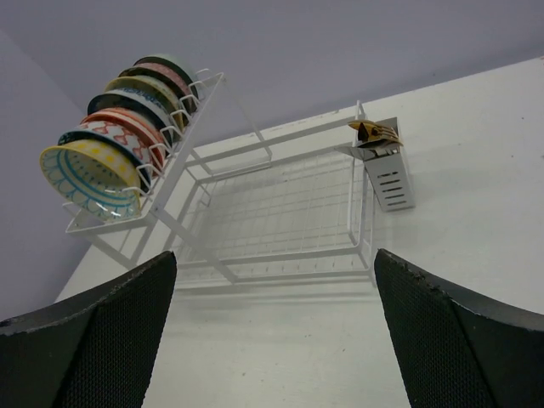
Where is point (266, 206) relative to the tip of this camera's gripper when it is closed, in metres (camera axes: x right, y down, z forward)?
(-0.023, -0.024, 0.522)

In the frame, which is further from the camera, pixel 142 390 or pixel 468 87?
pixel 468 87

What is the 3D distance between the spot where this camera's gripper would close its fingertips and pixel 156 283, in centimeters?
5.2

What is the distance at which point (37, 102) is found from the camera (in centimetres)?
86.3

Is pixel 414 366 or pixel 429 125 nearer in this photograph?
pixel 414 366

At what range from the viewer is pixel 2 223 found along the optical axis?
76.4 cm

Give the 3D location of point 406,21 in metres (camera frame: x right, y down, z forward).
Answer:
(0.240, -0.352, 0.621)

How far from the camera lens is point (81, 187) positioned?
431 mm

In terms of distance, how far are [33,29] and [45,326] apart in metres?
1.020

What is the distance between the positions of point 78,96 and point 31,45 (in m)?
0.150

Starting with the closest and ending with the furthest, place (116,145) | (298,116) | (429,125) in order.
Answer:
(116,145), (429,125), (298,116)

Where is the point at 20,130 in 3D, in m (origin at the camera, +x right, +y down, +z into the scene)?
(-0.641, -0.196, 0.820)

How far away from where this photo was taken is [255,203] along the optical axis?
69.1cm

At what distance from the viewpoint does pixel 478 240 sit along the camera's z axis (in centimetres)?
43.7

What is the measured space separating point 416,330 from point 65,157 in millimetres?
432

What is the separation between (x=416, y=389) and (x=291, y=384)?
0.360m

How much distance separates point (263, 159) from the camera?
2.545 feet

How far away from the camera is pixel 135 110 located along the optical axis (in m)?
0.426

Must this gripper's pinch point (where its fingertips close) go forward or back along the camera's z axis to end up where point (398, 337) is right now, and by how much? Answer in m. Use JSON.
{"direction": "back", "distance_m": 0.028}

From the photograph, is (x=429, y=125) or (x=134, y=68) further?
(x=429, y=125)

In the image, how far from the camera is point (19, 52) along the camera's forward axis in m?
0.839

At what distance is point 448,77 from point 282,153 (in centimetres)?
38.0

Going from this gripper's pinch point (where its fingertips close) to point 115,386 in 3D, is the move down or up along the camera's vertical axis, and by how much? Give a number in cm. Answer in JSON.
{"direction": "down", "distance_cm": 3.2}

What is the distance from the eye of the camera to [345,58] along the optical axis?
2.296 ft

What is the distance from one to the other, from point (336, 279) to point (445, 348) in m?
0.416

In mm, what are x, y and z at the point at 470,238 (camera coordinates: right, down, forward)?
(256, 39, 444)

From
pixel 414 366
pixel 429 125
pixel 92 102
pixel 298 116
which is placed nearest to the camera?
pixel 414 366
